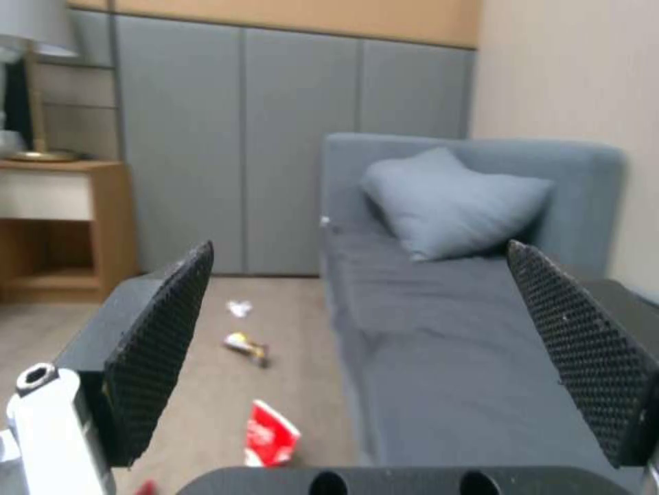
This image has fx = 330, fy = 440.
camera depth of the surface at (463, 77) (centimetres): 165
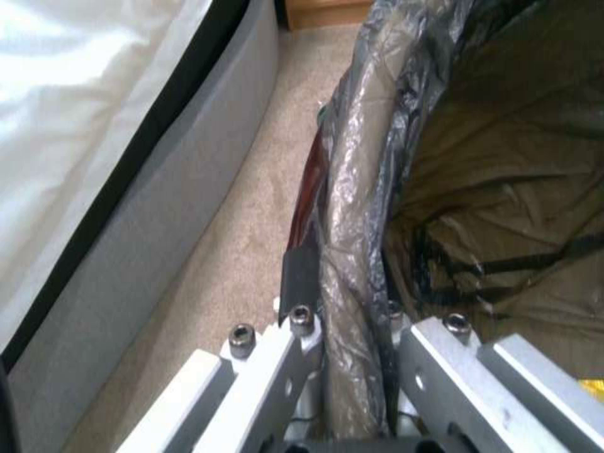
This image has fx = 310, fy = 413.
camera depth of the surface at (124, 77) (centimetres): 40
